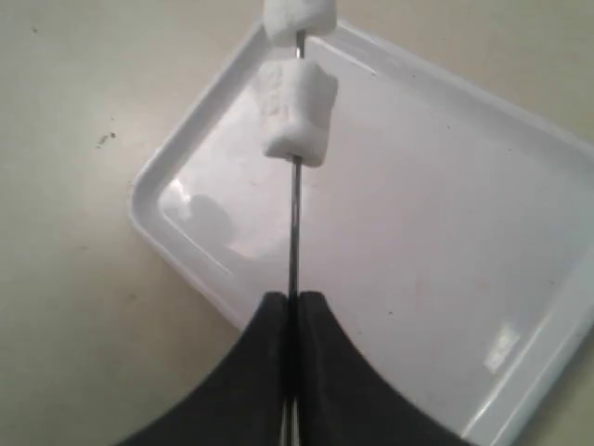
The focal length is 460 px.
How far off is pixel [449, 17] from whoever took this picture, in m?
0.292
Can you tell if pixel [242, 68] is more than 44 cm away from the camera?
no
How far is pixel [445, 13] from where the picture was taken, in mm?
293
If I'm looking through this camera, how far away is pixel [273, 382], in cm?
7.6
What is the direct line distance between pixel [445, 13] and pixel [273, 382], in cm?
28.2
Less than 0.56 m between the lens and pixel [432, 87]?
yes
